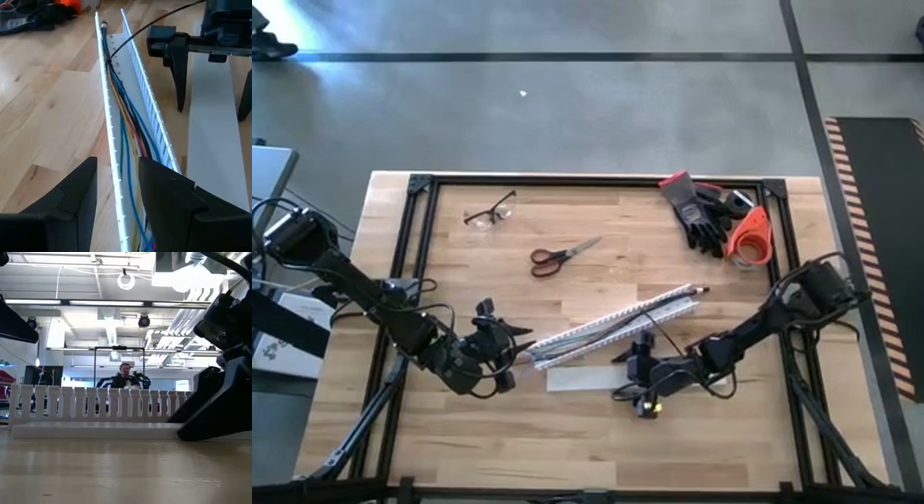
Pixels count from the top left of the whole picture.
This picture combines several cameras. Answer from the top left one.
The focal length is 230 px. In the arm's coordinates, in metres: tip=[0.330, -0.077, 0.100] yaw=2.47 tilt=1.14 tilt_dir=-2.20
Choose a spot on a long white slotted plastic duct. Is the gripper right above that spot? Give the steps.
Long white slotted plastic duct: at (149, 115)
Spot straight below the gripper: (120, 245)
Error right in the picture ≈ 0.044 m
Error up in the picture ≈ 0.136 m
Picture right, in the arm's axes = (cos(yaw), sin(yaw)) = (cos(2.47), sin(2.47)) = (-0.783, 0.622)
Picture up, in the arm's axes = (-sin(yaw), cos(yaw)) = (-0.622, -0.783)
Move = error right * picture right + error up * picture up = 0.044 * (-0.783, 0.622) + 0.136 * (-0.622, -0.783) = (-0.119, -0.079) m
Target = tip + move = (0.330, -0.077) + (-0.119, -0.079) = (0.211, -0.156) m
Distance to move = sqrt((-0.119)^2 + (-0.079)^2) = 0.143 m
Lined up (within 0.02 m)? 0.143 >= 0.02, so no
